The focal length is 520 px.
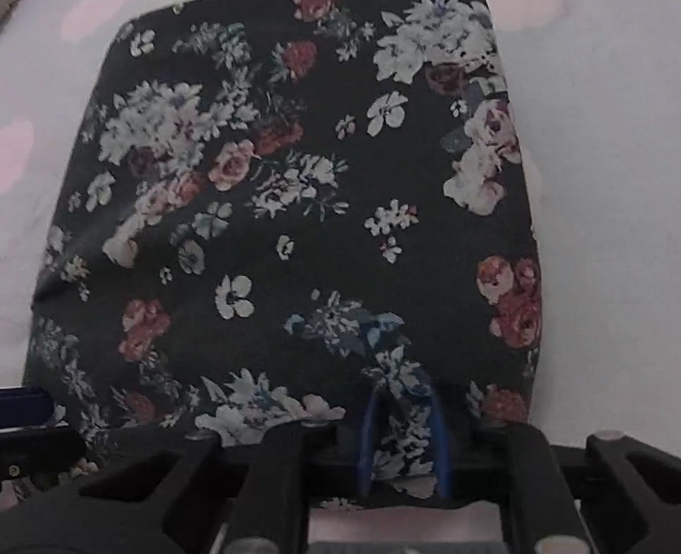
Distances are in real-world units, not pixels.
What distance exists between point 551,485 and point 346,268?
0.119 meters

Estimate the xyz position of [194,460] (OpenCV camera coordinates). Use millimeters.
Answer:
(-25, 30, 81)

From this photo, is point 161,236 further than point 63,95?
No

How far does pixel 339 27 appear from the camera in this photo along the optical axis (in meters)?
0.210

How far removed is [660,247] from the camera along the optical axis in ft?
0.674

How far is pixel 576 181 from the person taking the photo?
227 mm

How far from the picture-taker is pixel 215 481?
0.273 feet

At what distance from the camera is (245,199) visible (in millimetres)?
199

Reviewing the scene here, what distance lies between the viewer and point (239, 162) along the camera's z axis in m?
0.207

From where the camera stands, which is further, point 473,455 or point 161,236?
point 161,236

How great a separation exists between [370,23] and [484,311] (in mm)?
131

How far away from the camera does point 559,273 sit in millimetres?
213

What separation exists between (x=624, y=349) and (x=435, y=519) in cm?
10.4

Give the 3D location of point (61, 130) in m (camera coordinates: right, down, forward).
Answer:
(-0.190, -0.096, 0.308)

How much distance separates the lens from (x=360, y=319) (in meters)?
0.174

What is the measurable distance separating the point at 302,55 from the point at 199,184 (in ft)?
0.229

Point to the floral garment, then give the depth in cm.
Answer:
(291, 192), 19.3 cm

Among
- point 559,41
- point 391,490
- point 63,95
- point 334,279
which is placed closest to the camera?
point 391,490
